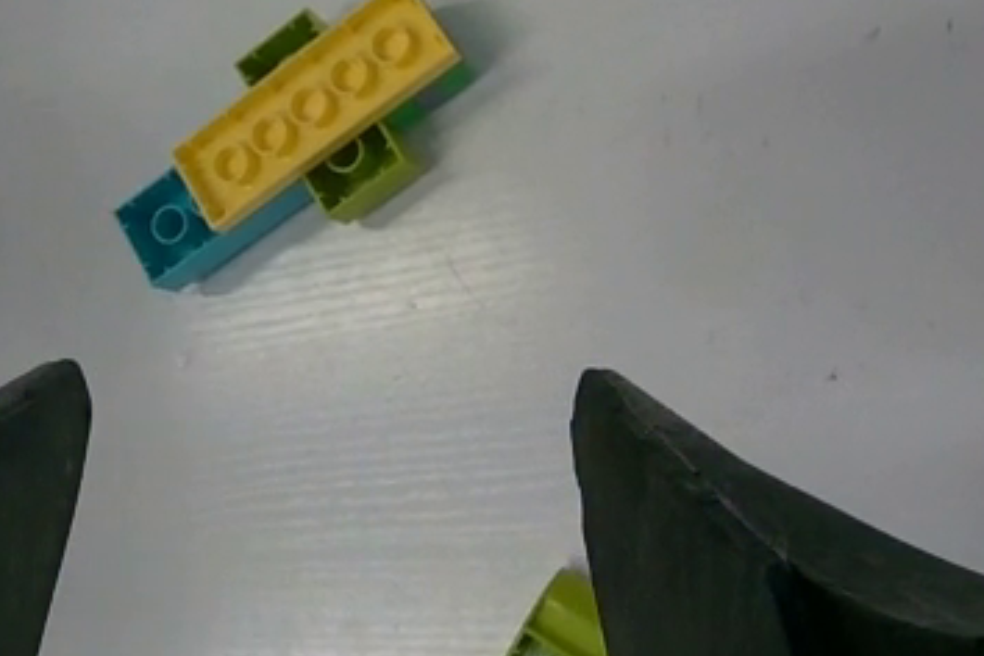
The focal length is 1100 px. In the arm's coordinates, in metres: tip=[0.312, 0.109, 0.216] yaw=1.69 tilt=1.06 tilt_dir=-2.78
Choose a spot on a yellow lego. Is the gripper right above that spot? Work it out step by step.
Yellow lego: pixel (309, 98)
Where the gripper would land: (617, 400)
Error right in the image ≈ -0.088 m
Error up in the image ≈ 0.095 m
Image right, in the arm's axes = (cos(yaw), sin(yaw)) = (cos(1.69), sin(1.69)) = (-0.119, 0.993)
Image up, in the arm's axes = (-sin(yaw), cos(yaw)) = (-0.993, -0.119)
Move = error right * image right + error up * image up = -0.088 * (-0.119, 0.993) + 0.095 * (-0.993, -0.119) = (-0.084, -0.099) m
Target = tip + move = (0.312, 0.109) + (-0.084, -0.099) = (0.228, 0.010) m
Distance to move = sqrt((-0.084)^2 + (-0.099)^2) = 0.130 m
Lined up (within 0.02 m)? 0.130 >= 0.02, so no
